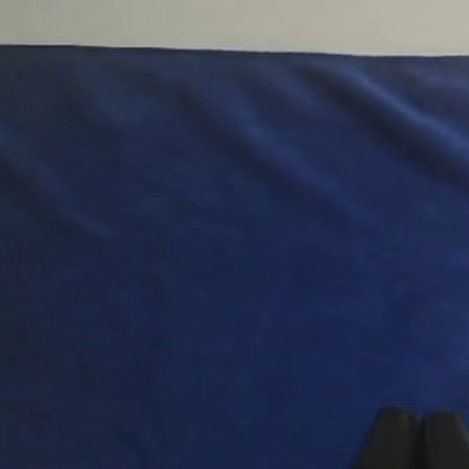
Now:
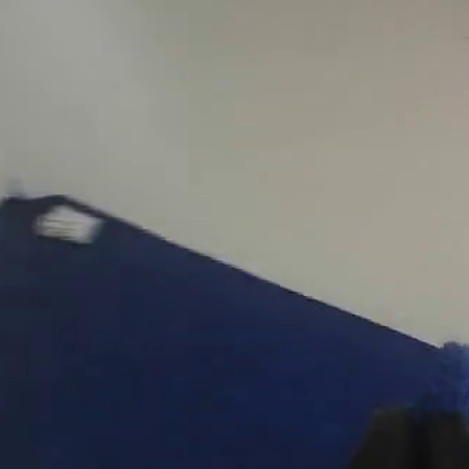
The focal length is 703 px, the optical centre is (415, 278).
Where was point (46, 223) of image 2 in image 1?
out of view
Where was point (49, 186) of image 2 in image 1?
out of view
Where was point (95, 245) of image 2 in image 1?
out of view
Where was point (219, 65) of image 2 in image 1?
out of view
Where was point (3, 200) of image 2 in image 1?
out of view
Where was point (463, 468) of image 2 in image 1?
on the gripper
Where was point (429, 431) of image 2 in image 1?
on the gripper
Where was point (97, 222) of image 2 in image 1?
out of view
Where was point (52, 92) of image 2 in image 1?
out of view
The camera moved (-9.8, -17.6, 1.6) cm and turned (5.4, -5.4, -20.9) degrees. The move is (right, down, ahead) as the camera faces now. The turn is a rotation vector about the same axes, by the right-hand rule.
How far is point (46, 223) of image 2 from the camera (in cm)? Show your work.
Same point in image 1: out of view, so can't triangulate
Estimated depth: about 39.8 cm
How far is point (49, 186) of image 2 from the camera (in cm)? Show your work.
Same point in image 1: out of view, so can't triangulate
Estimated depth: about 40.8 cm
